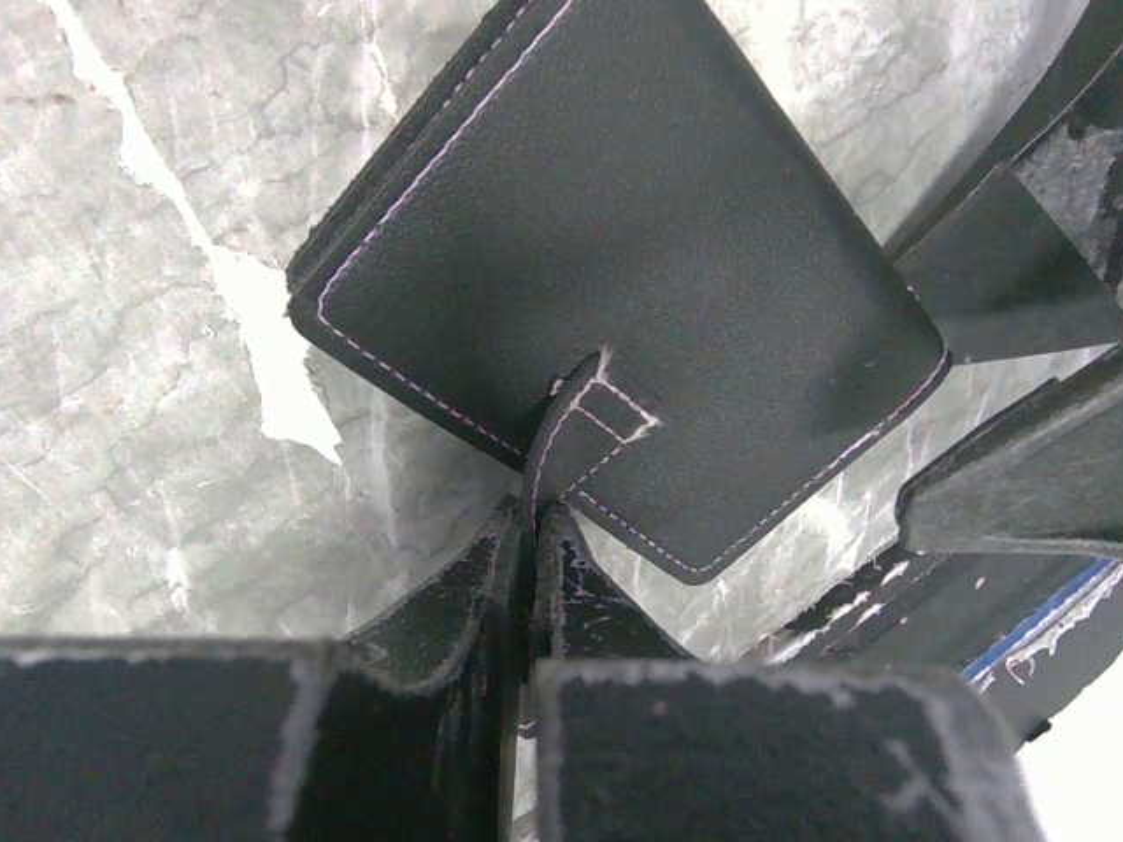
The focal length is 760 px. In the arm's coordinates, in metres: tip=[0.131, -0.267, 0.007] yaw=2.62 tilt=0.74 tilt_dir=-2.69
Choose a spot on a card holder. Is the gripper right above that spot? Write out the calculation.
Card holder: pixel (593, 228)
Where the gripper would land: (527, 506)
Error right in the picture: about 0.001 m
Error up in the picture: about 0.055 m
Picture right, in the arm's axes = (cos(yaw), sin(yaw)) = (cos(2.62), sin(2.62)) = (-0.867, 0.498)
Picture up, in the arm's axes = (-sin(yaw), cos(yaw)) = (-0.498, -0.867)
Move = error right * picture right + error up * picture up = 0.001 * (-0.867, 0.498) + 0.055 * (-0.498, -0.867) = (-0.028, -0.047) m
New position = tip + move = (0.131, -0.267) + (-0.028, -0.047) = (0.103, -0.314) m
Length of the move = sqrt((-0.028)^2 + (-0.047)^2) = 0.055 m
Lined up (within 0.02 m)? 0.055 >= 0.02, so no
